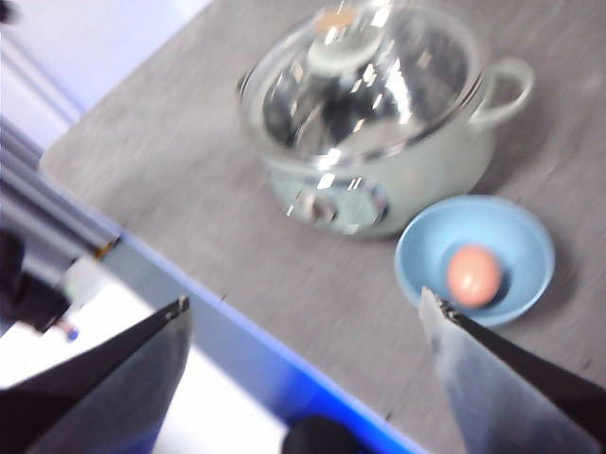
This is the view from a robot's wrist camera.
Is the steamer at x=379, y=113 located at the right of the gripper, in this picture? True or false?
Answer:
True.
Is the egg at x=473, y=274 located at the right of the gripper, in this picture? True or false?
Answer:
True.
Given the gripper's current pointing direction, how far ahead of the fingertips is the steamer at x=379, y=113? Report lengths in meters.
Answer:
The steamer at x=379, y=113 is 0.399 m ahead.
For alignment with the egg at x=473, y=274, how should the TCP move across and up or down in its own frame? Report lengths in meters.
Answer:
Shift 0.139 m to the right and 0.097 m down.
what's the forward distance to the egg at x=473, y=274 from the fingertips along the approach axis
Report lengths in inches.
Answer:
8.1 in from the fingertips.
